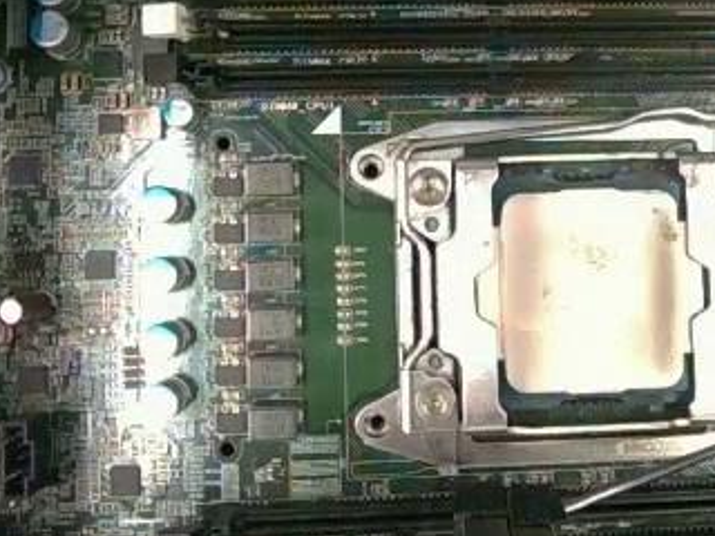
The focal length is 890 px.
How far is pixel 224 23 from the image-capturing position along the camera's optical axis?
19.3 centimetres

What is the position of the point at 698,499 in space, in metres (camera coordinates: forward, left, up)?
(0.195, -0.076, -0.052)

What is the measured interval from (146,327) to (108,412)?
0.02 m

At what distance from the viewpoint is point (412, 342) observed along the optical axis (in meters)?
0.20

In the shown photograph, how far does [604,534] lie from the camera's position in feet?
0.64

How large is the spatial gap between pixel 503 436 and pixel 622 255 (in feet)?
0.15

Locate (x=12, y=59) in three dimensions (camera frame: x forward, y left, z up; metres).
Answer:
(0.201, 0.076, 0.047)

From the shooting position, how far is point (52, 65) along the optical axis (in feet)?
0.66

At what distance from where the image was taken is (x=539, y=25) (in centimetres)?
19.3

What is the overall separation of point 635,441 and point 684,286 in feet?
0.12

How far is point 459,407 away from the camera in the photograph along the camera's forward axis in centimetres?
19.5

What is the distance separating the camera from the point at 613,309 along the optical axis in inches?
7.44

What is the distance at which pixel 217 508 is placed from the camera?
198 mm
